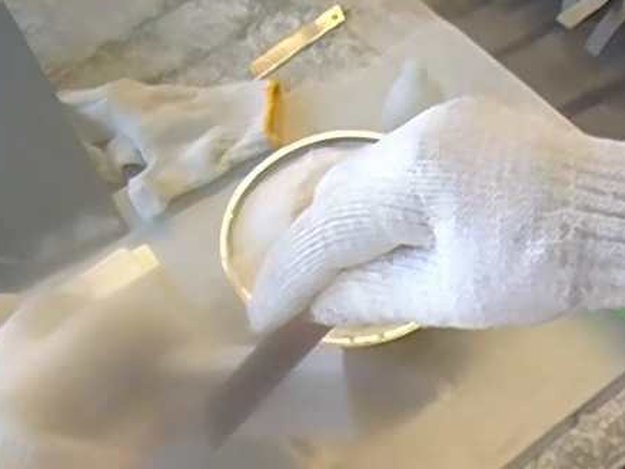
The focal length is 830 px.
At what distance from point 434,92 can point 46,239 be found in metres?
0.273

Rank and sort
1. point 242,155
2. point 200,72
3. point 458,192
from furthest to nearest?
point 200,72
point 242,155
point 458,192

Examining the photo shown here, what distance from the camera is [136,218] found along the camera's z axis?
22.08 inches

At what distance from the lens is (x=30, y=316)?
1.039ft

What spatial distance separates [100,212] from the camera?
1.826ft

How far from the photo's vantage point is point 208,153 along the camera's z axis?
1.900 ft

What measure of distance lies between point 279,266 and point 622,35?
1.584 metres

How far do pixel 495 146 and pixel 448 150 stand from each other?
0.61 inches

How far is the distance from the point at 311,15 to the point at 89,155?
8.53 inches

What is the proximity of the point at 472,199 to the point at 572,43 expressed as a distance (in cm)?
159.3

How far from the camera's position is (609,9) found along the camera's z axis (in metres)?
1.659

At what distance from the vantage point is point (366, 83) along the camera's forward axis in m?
0.602

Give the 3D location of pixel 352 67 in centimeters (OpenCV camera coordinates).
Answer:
(3.1, -12.7, 63.3)

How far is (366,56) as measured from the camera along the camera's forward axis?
644 mm

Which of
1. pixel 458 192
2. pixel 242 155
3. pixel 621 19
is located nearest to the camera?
pixel 458 192

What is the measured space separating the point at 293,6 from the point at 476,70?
6.51 inches

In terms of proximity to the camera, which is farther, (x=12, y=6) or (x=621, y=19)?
(x=621, y=19)

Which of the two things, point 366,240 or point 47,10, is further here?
point 47,10

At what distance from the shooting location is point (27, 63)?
1.969 feet

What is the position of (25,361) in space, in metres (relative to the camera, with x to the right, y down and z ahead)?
(-0.100, 0.044, 0.290)

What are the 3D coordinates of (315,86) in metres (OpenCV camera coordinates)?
(0.002, -0.111, 0.620)

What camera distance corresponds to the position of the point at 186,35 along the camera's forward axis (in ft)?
2.203

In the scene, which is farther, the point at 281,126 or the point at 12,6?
the point at 12,6
